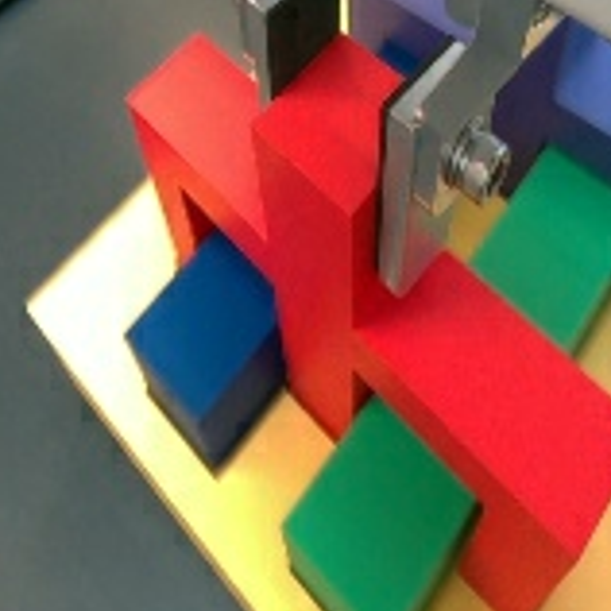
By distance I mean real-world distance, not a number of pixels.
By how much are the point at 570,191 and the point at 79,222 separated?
9.59 inches

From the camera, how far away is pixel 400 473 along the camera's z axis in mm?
164

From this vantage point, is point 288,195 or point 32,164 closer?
point 288,195

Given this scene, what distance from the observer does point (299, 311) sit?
0.173 m

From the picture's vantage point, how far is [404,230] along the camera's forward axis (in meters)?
0.129

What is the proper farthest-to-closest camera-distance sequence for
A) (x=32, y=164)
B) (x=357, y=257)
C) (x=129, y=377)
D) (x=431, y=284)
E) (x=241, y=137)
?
(x=32, y=164)
(x=129, y=377)
(x=241, y=137)
(x=431, y=284)
(x=357, y=257)

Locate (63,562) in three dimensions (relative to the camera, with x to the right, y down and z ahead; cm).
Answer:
(-10.0, 8.0, 24.7)

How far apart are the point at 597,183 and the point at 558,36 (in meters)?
0.041

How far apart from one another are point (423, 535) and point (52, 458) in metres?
0.182

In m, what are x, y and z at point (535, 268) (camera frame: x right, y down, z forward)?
(0.073, -0.009, 0.190)

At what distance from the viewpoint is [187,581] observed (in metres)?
0.238

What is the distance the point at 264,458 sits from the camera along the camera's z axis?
201mm

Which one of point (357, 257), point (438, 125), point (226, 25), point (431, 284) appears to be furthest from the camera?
point (226, 25)

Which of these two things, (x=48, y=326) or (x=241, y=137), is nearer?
(x=241, y=137)

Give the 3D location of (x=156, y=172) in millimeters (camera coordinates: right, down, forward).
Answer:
(-52, -35, 214)

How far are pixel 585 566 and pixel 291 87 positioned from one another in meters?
0.135

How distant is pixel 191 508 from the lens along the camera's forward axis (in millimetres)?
195

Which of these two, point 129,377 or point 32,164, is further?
point 32,164

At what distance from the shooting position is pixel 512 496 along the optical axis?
13.3cm

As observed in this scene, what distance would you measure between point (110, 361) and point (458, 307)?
0.131m

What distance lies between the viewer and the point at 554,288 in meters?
0.186

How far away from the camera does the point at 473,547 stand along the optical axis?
162 mm

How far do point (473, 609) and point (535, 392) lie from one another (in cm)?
6.0
